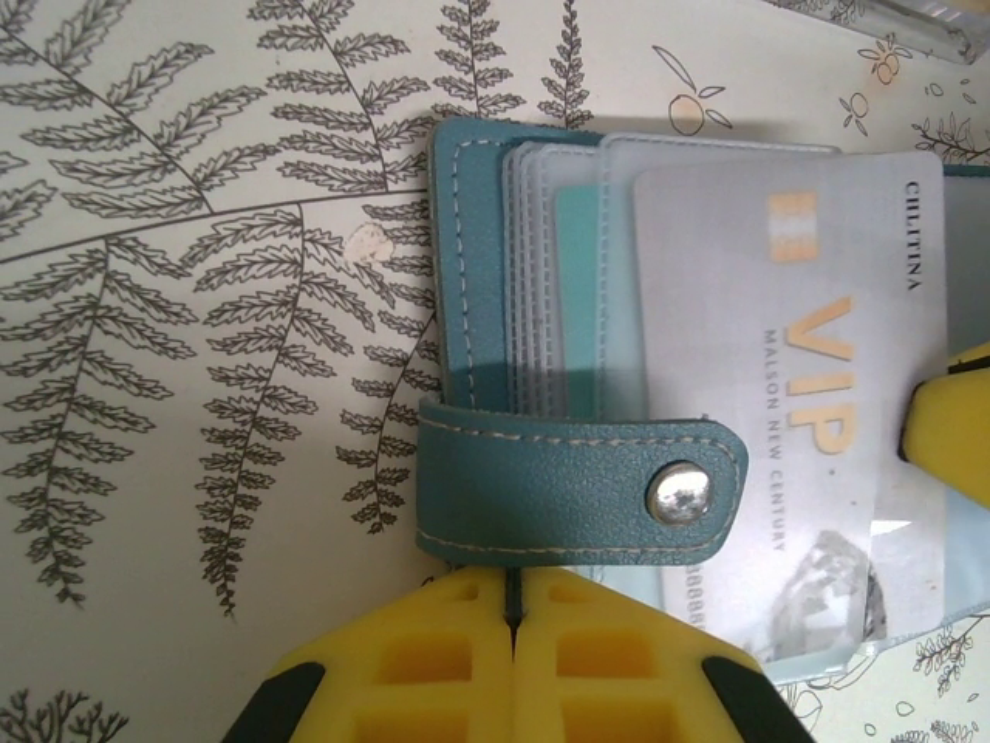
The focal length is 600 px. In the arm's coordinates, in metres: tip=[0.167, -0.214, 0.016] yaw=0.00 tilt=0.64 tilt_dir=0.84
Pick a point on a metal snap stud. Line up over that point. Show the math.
Metal snap stud: at (678, 496)
Spot straight below the gripper: (496, 582)
Offset right in the picture ≈ 0.015 m
Offset up in the picture ≈ 0.017 m
Picture right, in the arm's axes = (cos(yaw), sin(yaw)) = (cos(0.00), sin(0.00)) = (1.000, 0.000)
Picture up, in the arm's axes = (-sin(yaw), cos(yaw)) = (0.000, 1.000)
Move = offset right * picture right + offset up * picture up = 0.015 * (1.000, 0.000) + 0.017 * (0.000, 1.000) = (0.015, 0.017) m
New position = tip + move = (0.167, -0.214) + (0.015, 0.017) = (0.182, -0.197) m
Distance to move = sqrt(0.015^2 + 0.017^2) = 0.023 m
Lined up already (within 0.02 m)? 0.023 >= 0.02, so no
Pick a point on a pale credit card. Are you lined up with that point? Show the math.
Pale credit card: at (792, 274)
Spot straight below the gripper: (496, 582)
Offset right in the picture ≈ 0.042 m
Offset up in the picture ≈ 0.049 m
Picture right, in the arm's axes = (cos(yaw), sin(yaw)) = (cos(0.00), sin(0.00)) = (1.000, 0.000)
Picture up, in the arm's axes = (-sin(yaw), cos(yaw)) = (0.000, 1.000)
Move = offset right * picture right + offset up * picture up = 0.042 * (1.000, 0.000) + 0.049 * (0.000, 1.000) = (0.042, 0.049) m
New position = tip + move = (0.167, -0.214) + (0.042, 0.049) = (0.209, -0.165) m
Distance to move = sqrt(0.042^2 + 0.049^2) = 0.065 m
Lined up (within 0.02 m)? 0.065 >= 0.02, so no
